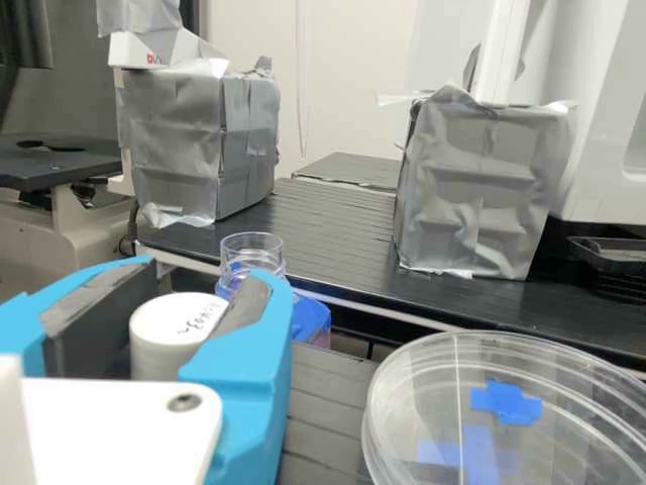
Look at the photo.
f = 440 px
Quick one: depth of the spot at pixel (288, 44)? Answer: It's roughly 106.1cm from the lens.
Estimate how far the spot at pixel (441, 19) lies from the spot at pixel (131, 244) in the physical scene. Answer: Approximately 39.3cm.
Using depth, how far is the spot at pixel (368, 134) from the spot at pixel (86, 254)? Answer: Close to 77.6cm.
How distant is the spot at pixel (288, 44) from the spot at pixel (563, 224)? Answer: I get 91.9cm.
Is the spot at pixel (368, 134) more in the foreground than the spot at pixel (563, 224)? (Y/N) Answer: N
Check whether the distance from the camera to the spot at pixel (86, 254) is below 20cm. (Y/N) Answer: N
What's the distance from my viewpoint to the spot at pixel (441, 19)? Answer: Its depth is about 46.7cm.
